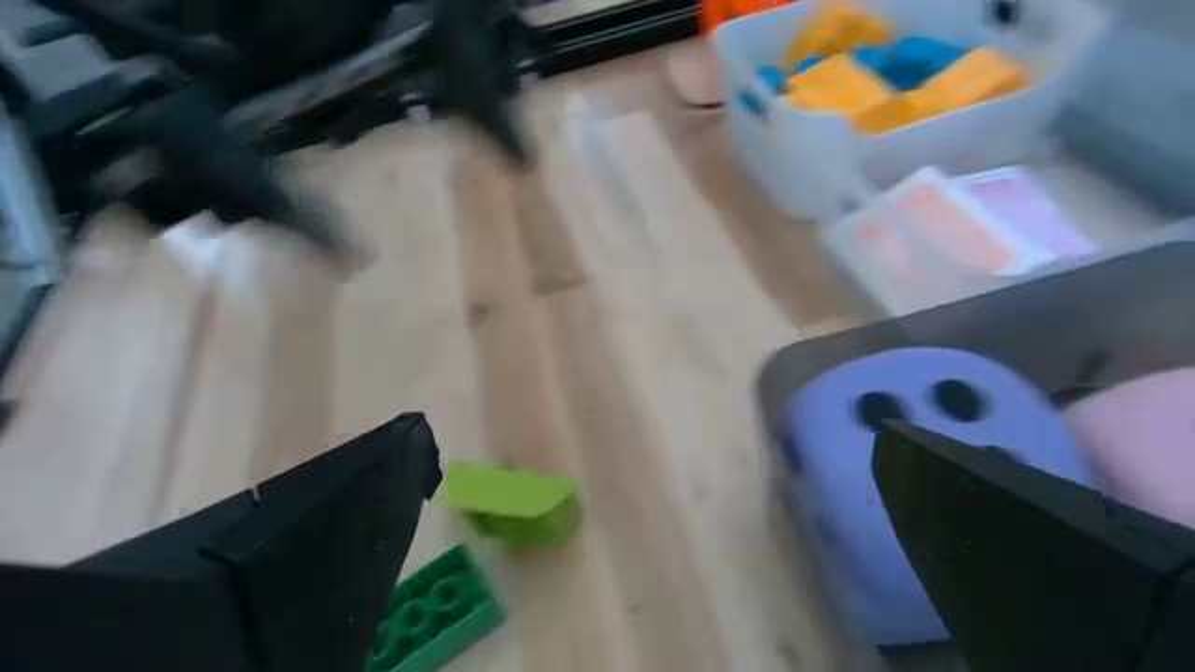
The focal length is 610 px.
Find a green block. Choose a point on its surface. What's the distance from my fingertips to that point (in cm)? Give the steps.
Where the fingertips would meet: pixel (656, 444), depth ≈ 10.9 cm
Green block: pixel (520, 504), depth ≈ 25.9 cm
Forward = object depth - fingertip depth = 25.9 - 10.9 = 15.0 cm
Right of the fingertips ≈ -4.4 cm
Down from the fingertips ≈ 5.2 cm
Distance = √(forward² + right² + down²) = √(15.0² + (-4.4)² + 5.2²) = 16.5 cm
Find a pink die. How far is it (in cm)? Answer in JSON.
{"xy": [1130, 420], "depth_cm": 18.7}
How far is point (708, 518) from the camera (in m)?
0.27
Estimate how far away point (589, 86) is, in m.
0.56
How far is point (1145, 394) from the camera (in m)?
0.19
